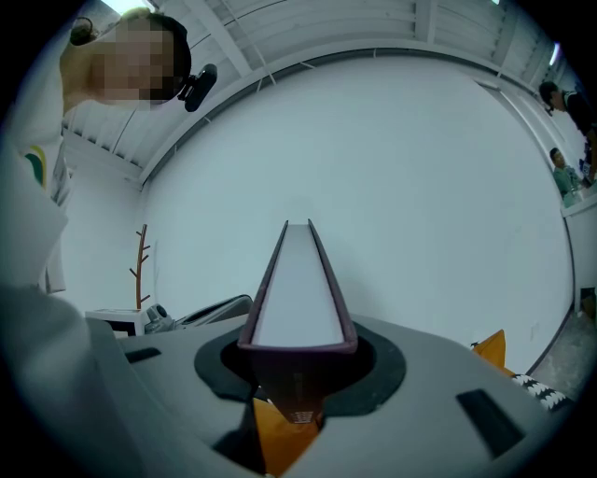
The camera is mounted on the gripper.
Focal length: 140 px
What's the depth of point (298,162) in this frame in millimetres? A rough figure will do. 594 millimetres
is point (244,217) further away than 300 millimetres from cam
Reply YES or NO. YES
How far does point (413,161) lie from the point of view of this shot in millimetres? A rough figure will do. 444 millimetres
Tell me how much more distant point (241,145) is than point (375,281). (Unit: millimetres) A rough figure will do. 354 millimetres
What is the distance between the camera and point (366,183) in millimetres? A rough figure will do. 486 millimetres
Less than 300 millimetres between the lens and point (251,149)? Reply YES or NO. NO
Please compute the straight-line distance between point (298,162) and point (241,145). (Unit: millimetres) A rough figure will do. 477 millimetres
